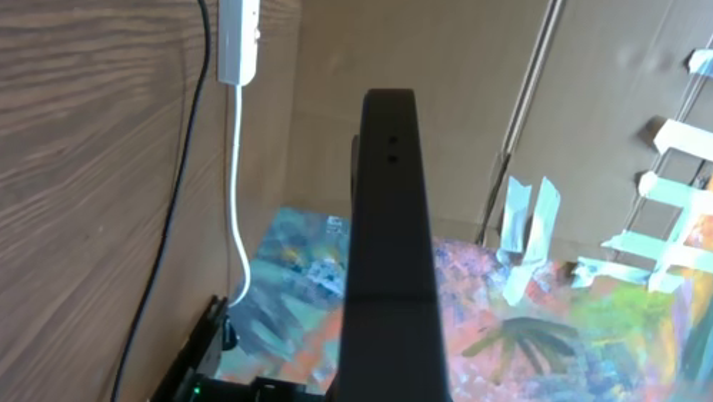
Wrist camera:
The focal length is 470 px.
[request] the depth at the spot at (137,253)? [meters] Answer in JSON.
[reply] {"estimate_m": 0.391}
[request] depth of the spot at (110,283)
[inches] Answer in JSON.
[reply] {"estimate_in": 14.0}
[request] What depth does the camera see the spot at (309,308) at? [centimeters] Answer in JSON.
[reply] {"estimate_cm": 112.4}
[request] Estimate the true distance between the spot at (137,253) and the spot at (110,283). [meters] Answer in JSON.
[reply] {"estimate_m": 0.040}
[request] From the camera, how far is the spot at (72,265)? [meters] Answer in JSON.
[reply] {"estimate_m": 0.308}
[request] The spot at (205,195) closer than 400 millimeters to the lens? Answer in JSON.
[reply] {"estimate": false}
